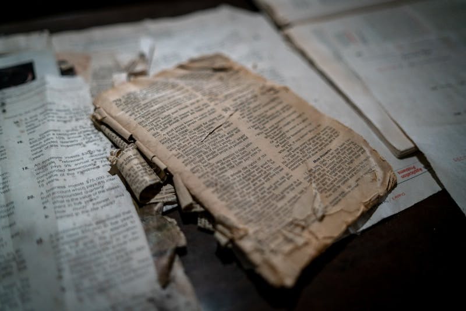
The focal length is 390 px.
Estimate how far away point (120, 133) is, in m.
0.23
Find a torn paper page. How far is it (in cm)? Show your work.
Pixel: (255, 159)
Endpoints: (129, 82), (353, 220)
Span in the image = √((353 - 129)² + (220 - 82)²) = 263 px
Real span ≈ 14.9 cm
Distance = focal length · real span / span in the image = 390 · 14.9 / 263 = 22.1 cm
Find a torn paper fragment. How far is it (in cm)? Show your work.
Pixel: (162, 240)
Endpoints: (155, 209), (168, 283)
Span in the image = √((168 - 155)² + (283 - 209)²) = 75 px
Real span ≈ 3.9 cm
Distance = focal length · real span / span in the image = 390 · 3.9 / 75 = 20.3 cm
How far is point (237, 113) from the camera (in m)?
0.24
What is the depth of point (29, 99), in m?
0.26
